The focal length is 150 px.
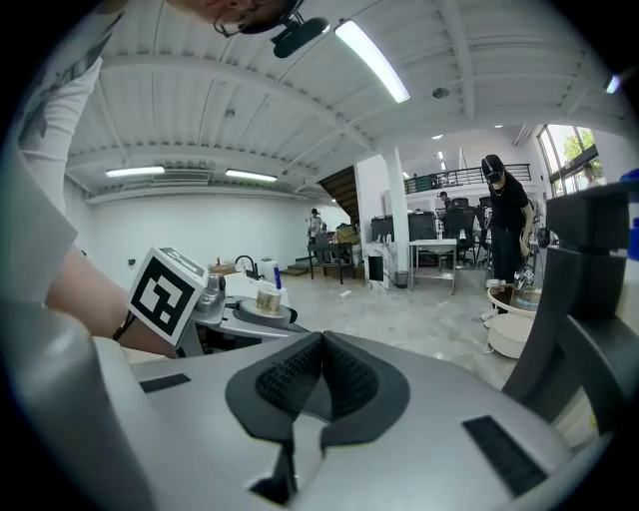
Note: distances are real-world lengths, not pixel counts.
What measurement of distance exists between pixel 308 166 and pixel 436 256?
378.6 centimetres

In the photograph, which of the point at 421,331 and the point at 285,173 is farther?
the point at 285,173

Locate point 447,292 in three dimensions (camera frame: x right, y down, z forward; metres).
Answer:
(2.038, 0.606, 2.025)

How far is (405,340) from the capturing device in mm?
1284

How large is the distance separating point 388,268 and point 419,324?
1163 millimetres

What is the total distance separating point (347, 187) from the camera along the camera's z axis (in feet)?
13.654

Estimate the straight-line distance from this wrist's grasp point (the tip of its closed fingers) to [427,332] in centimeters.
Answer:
180.5

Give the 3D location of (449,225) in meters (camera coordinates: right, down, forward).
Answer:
(2.210, -0.539, 2.158)

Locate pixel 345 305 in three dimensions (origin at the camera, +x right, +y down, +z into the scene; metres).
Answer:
(0.355, 0.774, 2.258)

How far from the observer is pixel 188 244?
10.590ft

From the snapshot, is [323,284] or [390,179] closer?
[390,179]

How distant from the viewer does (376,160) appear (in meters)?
3.723

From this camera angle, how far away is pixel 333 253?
12.535 feet

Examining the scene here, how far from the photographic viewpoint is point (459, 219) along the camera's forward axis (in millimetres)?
2004

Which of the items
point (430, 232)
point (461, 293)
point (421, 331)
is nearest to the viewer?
point (421, 331)

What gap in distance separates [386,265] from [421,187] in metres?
6.840

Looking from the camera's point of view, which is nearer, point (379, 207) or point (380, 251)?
point (380, 251)

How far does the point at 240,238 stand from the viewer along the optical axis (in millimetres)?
4182

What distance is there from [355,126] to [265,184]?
127.98 inches

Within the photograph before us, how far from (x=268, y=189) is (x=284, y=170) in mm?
1513

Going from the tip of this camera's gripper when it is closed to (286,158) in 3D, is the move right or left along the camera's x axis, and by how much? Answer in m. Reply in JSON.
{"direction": "left", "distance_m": 0.885}

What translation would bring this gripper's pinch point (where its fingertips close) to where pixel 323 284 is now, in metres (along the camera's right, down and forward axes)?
(0.031, 0.611, 3.302)

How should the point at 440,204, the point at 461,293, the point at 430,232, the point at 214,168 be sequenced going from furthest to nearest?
the point at 440,204, the point at 214,168, the point at 430,232, the point at 461,293

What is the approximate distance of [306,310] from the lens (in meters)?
2.249

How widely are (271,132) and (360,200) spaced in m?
2.332

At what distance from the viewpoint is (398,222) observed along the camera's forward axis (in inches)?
104.47

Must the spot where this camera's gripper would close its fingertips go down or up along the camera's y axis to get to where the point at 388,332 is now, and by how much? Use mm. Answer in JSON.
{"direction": "down", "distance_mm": 784}
